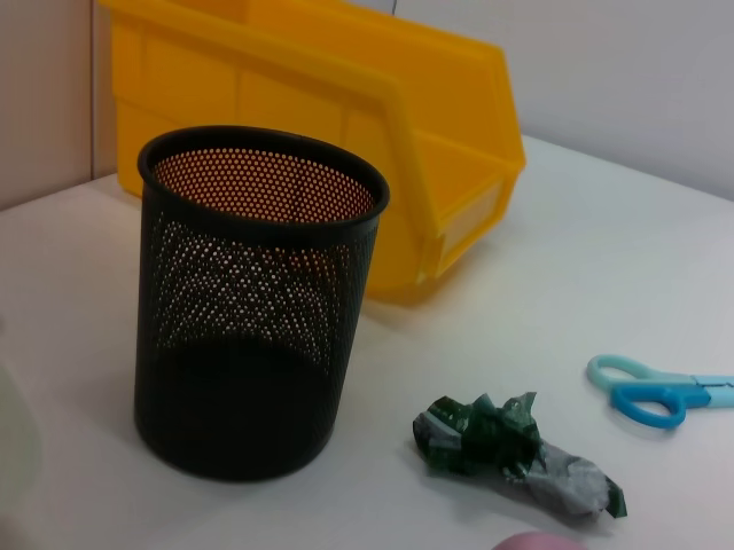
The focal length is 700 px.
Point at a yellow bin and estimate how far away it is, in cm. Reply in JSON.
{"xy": [344, 115], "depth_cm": 32.4}
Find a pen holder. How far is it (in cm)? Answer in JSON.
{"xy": [251, 298], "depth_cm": 21.6}
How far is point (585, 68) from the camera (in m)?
0.671
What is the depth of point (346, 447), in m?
0.276
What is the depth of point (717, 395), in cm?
34.5
